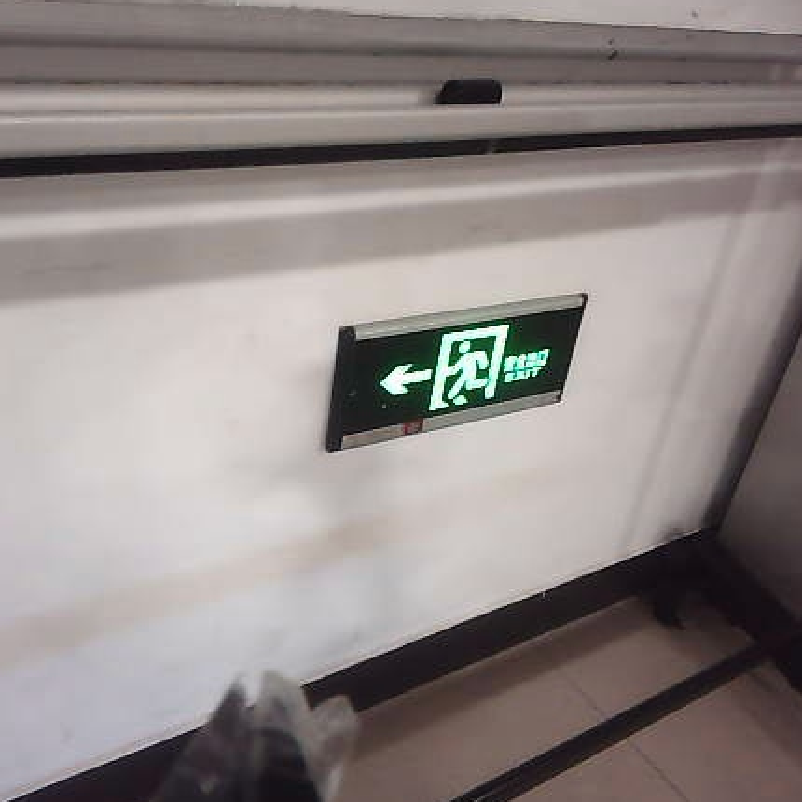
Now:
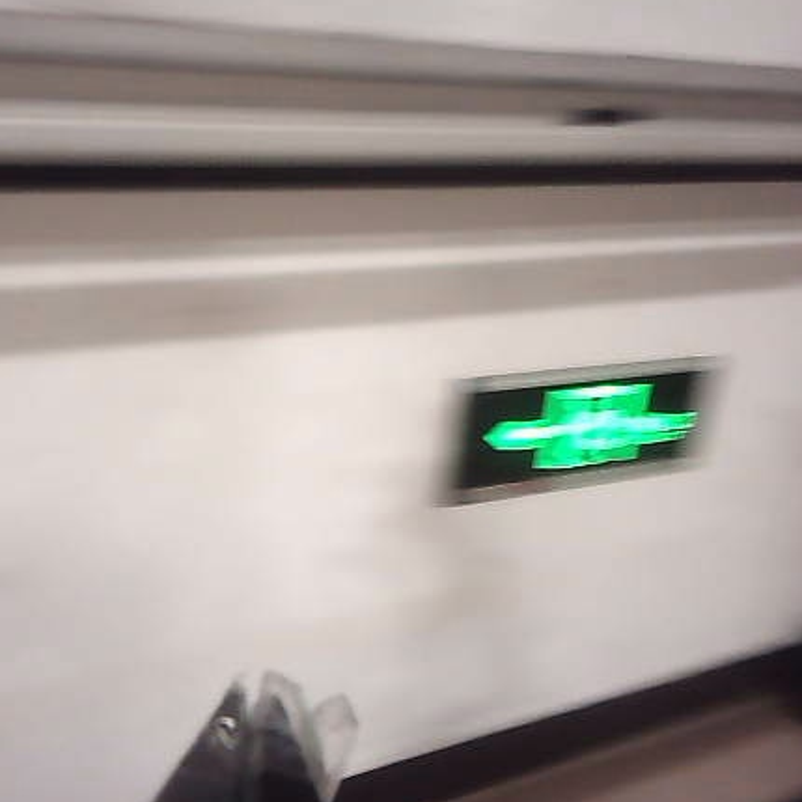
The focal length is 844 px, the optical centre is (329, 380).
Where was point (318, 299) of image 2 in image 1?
[190, 253]
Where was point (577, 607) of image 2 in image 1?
[455, 534]
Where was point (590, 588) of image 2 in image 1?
[467, 516]
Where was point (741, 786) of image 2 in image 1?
[604, 685]
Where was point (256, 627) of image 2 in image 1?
[142, 578]
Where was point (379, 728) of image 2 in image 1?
[269, 660]
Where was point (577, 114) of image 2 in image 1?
[431, 92]
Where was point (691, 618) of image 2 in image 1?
[560, 536]
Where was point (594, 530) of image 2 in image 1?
[470, 463]
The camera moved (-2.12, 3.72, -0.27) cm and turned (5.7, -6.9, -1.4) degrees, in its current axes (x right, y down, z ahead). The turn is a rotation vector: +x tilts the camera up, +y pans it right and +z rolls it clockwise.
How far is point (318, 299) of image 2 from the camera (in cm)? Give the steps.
In image 1: (190, 253)
Lens distortion: small
Corrected for the turn = (190, 253) rotated by (-5.7, 6.9, 1.4) degrees = (296, 337)
Parallax in y = 337 - 299 = 38 px
Pixels from centre = 337 - 380 = -43 px
Depth = (focal length * move down - pixels from centre * move ahead) / parallax = (844 * 3.72 - (-43) * (-0.27)) / 38 = (3139.68 - 11.61) / 38 = 3128.07 / 38 = 82.3 cm
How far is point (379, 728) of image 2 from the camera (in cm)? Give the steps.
In image 1: (269, 660)
Lens distortion: small
Corrected for the turn = (269, 660) rotated by (-5.7, 6.9, 1.4) degrees = (362, 756)
Parallax in y = 756 - 728 = 28 px
Pixels from centre = 756 - 380 = 376 px
Depth = (focal length * move down - pixels from centre * move ahead) / parallax = (844 * 3.72 - 376 * (-0.27)) / 28 = (3139.68 - (-101.52)) / 28 = 3241.2 / 28 = 115.8 cm
